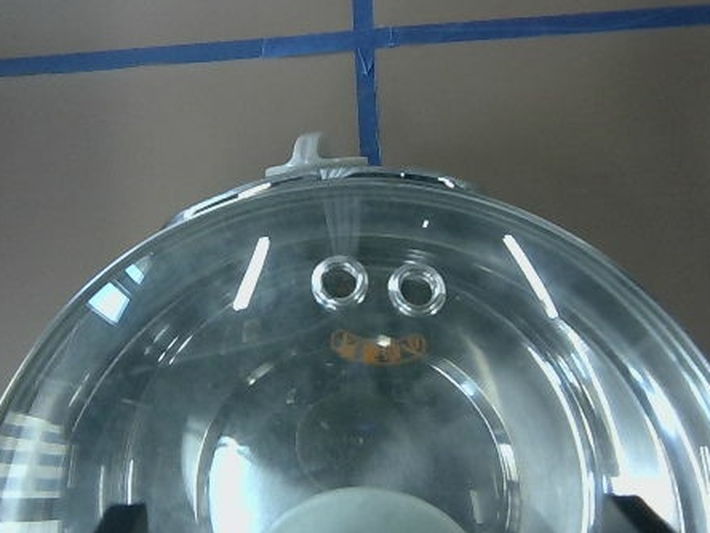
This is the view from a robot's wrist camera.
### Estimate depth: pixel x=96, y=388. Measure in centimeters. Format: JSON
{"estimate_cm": 23.6}

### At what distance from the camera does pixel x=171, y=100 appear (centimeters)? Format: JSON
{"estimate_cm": 35.7}

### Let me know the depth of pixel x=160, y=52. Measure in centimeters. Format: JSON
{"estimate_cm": 35.7}

